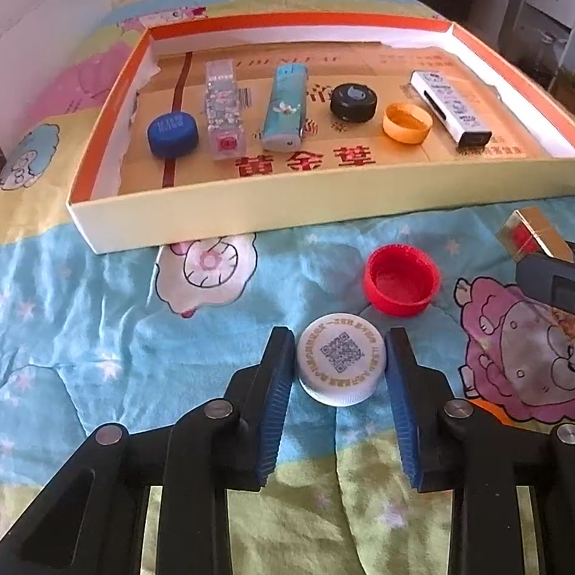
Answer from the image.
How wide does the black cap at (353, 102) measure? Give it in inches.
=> Close to 1.2 in.
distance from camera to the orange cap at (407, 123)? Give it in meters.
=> About 0.225 m.
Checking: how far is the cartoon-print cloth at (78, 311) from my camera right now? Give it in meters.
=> The cartoon-print cloth at (78, 311) sits about 0.128 m away.
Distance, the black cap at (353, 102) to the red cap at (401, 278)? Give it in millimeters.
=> Around 122 mm.
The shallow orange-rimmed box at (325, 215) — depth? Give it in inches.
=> The shallow orange-rimmed box at (325, 215) sits about 6.6 in away.
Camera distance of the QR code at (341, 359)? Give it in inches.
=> 4.5 in from the camera.
